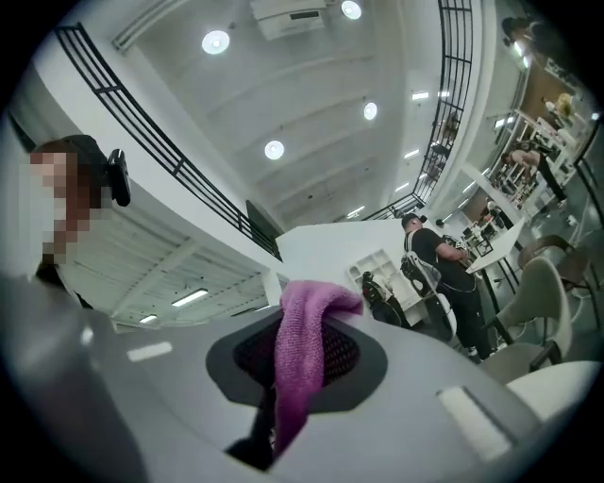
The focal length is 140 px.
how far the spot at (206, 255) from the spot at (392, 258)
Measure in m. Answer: 3.79 metres.
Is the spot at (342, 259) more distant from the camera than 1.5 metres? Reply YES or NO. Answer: YES.
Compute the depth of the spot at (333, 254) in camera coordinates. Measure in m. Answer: 3.55 metres.
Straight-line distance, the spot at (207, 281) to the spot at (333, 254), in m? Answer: 3.07 metres.
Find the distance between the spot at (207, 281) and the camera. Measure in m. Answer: 2.77 metres.
